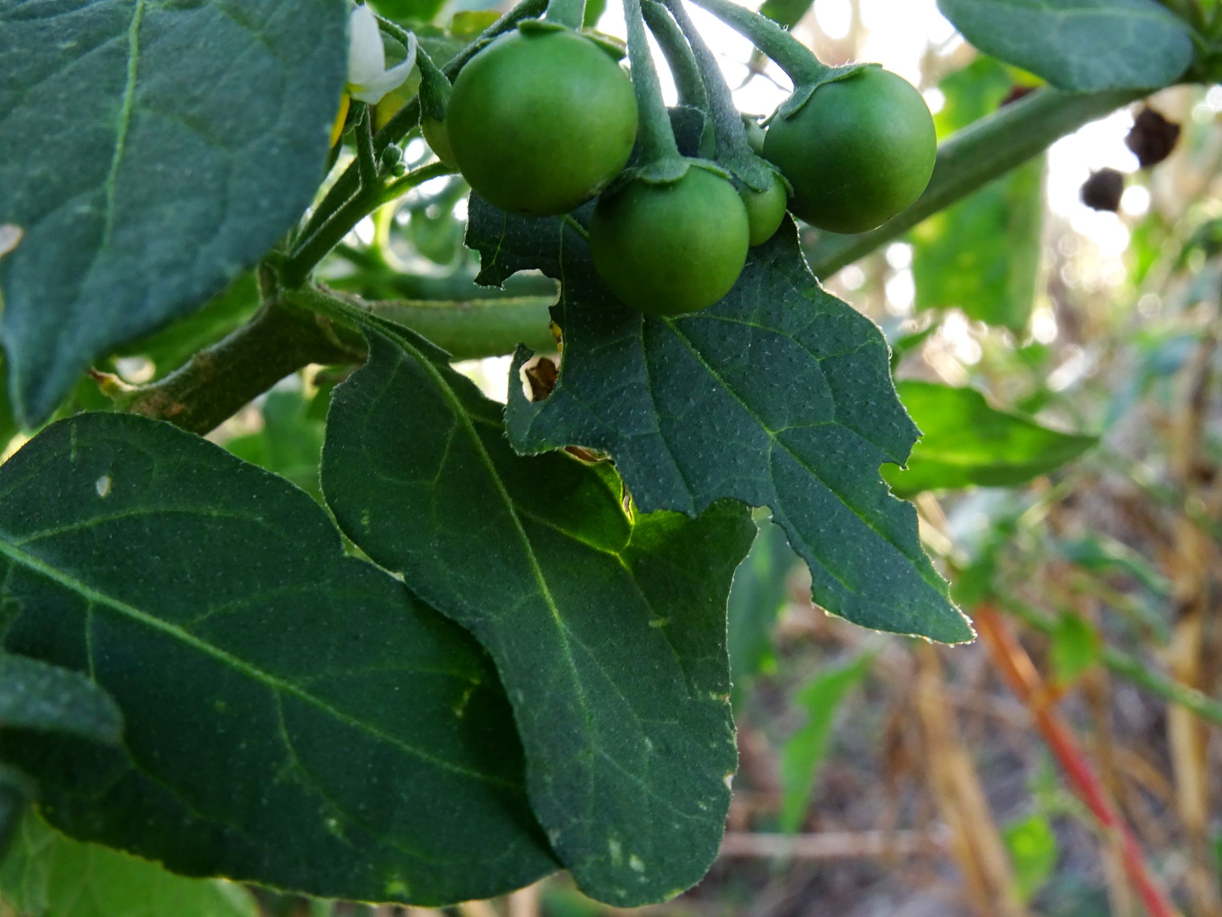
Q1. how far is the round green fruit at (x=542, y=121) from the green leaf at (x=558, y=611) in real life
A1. ~2.6 cm

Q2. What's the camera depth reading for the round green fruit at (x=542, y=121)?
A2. The camera is 7.7 cm from the round green fruit at (x=542, y=121).

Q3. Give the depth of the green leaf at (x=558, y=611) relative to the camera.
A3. It's roughly 8.9 cm from the lens.

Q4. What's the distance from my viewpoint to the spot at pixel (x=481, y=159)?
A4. It's roughly 7.8 cm from the lens.

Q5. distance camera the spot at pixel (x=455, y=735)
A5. The depth is 8.5 cm.

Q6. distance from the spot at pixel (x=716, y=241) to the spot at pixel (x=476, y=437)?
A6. Best guess: 2.0 cm.

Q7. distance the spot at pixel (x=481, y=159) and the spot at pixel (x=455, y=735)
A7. They're about 2.8 cm apart.

